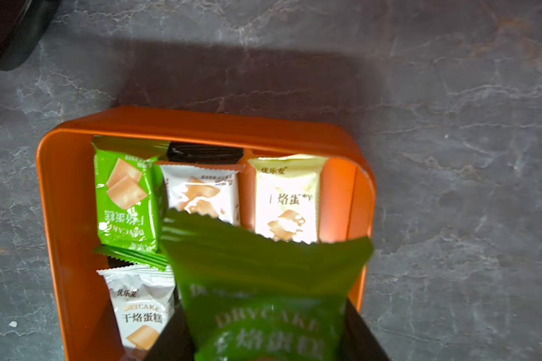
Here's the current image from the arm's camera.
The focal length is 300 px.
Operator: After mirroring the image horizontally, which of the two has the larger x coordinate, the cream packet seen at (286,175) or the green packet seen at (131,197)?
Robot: the green packet
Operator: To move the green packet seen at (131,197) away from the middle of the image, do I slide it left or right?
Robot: left
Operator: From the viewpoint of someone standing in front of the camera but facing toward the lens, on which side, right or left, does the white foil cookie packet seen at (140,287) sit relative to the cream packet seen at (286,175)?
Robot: right
